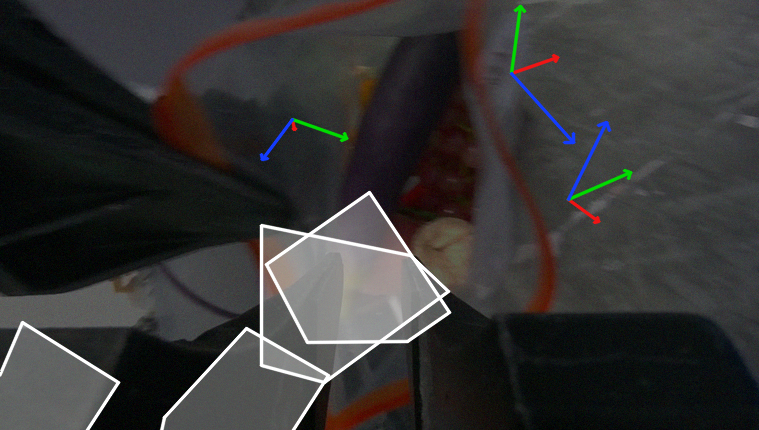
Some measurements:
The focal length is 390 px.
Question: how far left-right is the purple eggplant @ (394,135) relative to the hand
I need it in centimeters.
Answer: Right: 1.0 cm.

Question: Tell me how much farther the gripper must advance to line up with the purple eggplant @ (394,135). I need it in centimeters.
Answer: Roughly 9.1 cm.

